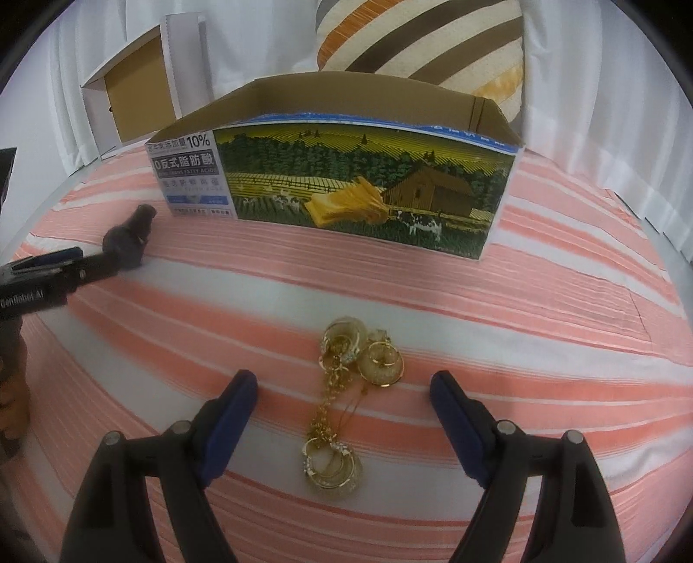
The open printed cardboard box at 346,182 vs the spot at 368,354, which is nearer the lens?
spot at 368,354
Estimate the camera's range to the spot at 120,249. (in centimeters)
15.1
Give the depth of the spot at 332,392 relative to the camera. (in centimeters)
11.4
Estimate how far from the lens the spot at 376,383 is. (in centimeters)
11.6
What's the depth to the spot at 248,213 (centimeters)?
18.6
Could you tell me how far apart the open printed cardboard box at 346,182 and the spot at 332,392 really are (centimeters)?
11.5
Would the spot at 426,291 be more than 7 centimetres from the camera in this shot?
Yes.
